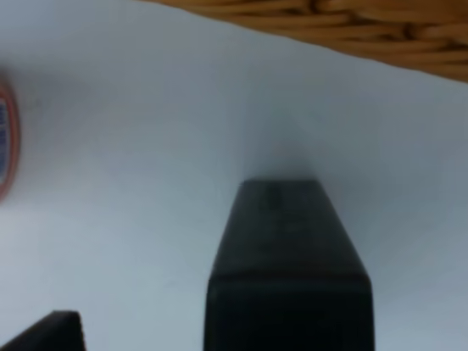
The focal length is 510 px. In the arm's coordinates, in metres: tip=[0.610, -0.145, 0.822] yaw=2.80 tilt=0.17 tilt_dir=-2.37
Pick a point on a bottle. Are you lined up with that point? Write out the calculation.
Bottle: pixel (284, 275)
Where the gripper would land: (291, 333)
Gap right in the picture ≈ -0.004 m
Gap up in the picture ≈ 0.020 m
Picture right, in the arm's axes = (cos(yaw), sin(yaw)) = (cos(2.80), sin(2.80)) = (-0.942, 0.335)
Picture up, in the arm's axes = (-sin(yaw), cos(yaw)) = (-0.335, -0.942)
Move = gap right · picture right + gap up · picture up = -0.004 · (-0.942, 0.335) + 0.020 · (-0.335, -0.942) = (-0.003, -0.020) m
Goal = tip + move = (0.610, -0.145) + (-0.003, -0.020) = (0.607, -0.165) m
Distance to move = √((-0.003)² + (-0.020)²) = 0.02022 m
Lined up (within 0.02 m)? 0.02022 ≥ 0.02, so no
